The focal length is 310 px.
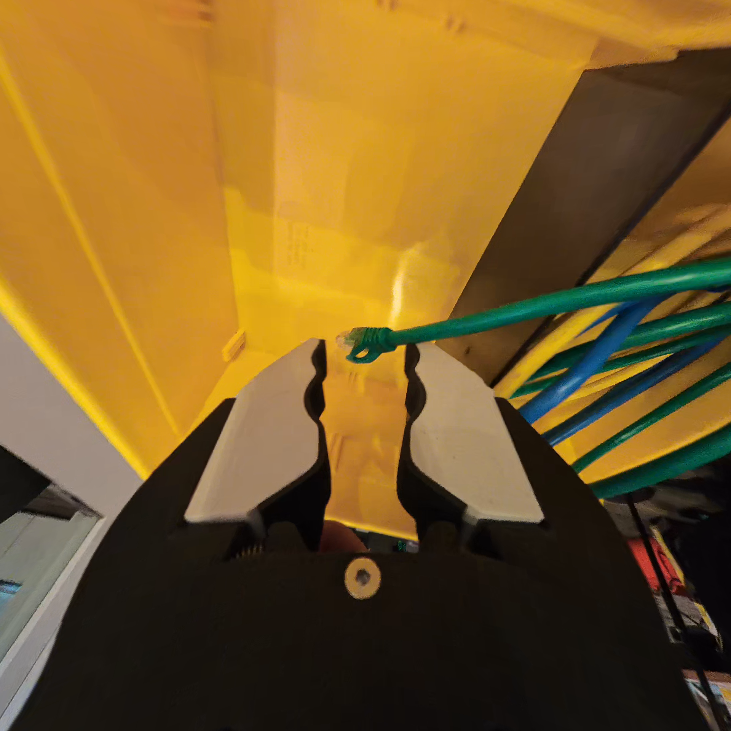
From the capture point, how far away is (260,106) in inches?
4.86

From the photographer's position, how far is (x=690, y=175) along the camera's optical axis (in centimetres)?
11.9

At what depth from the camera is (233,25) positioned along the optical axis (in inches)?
4.25

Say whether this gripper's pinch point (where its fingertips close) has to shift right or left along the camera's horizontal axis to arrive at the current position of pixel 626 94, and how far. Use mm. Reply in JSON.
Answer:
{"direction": "right", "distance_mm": 66}

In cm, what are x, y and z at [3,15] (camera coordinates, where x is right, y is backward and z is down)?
(-7.3, -6.2, -7.1)

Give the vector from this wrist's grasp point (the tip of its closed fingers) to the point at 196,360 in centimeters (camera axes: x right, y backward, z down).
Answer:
(-9.6, -3.1, 0.8)

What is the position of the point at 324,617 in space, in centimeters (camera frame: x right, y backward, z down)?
(-0.6, -4.5, 3.7)

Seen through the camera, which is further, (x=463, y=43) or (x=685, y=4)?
(x=463, y=43)

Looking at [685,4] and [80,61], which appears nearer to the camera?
[685,4]

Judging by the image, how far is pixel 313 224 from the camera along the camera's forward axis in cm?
15.5

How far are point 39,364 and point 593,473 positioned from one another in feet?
1.577

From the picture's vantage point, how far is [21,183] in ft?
0.241

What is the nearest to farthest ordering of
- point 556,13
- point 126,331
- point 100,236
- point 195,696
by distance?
point 195,696
point 556,13
point 100,236
point 126,331

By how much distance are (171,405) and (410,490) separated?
0.147 m

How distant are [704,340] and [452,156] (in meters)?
0.143

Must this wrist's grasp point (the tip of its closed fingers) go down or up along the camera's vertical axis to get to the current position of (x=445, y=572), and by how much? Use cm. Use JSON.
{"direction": "down", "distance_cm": 4.4}

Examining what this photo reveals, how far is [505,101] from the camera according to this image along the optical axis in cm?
11.2

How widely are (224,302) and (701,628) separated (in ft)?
8.212

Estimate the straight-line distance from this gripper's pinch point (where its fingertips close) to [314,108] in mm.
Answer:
96

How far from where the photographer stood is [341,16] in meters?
0.103

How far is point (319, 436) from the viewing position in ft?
0.259

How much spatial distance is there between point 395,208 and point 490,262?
0.166 feet

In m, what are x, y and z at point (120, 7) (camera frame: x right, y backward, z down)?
(-0.065, -0.082, -0.095)

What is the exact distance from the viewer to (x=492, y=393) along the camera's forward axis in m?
0.093

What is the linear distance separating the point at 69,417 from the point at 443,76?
0.499 metres

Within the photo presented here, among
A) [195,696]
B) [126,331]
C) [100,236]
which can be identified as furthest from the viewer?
[126,331]

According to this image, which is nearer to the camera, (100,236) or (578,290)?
(578,290)
